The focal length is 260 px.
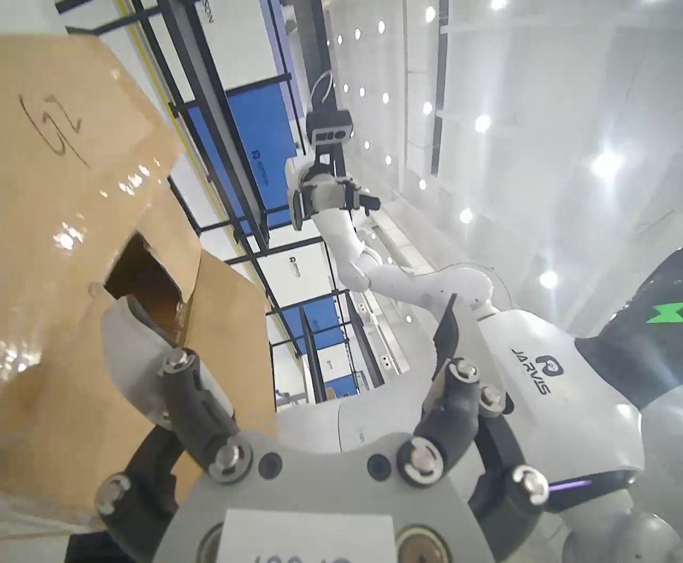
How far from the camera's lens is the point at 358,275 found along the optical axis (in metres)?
0.654

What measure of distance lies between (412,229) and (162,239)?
655.1cm

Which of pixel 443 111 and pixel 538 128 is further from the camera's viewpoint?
pixel 443 111

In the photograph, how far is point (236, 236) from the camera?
11.046 feet

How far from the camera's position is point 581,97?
3.217 meters

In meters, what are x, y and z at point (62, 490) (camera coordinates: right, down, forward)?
(-0.115, 0.090, 0.097)

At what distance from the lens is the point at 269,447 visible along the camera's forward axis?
0.059m

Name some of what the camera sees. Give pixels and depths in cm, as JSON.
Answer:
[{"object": "cardboard", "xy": [80, 214], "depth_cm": 13.5}]

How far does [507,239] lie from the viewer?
194.70 inches

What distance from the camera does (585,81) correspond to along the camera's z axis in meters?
3.091

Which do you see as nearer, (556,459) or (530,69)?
(556,459)

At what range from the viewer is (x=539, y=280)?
15.407ft

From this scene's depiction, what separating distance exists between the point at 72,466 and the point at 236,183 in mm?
815

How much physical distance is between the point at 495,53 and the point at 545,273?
3838 mm

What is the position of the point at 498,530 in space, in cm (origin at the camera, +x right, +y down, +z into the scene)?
(4.0, 5.7, 5.4)

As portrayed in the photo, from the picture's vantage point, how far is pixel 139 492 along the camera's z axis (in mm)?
65

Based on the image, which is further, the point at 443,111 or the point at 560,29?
the point at 443,111

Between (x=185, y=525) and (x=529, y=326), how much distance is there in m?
0.518
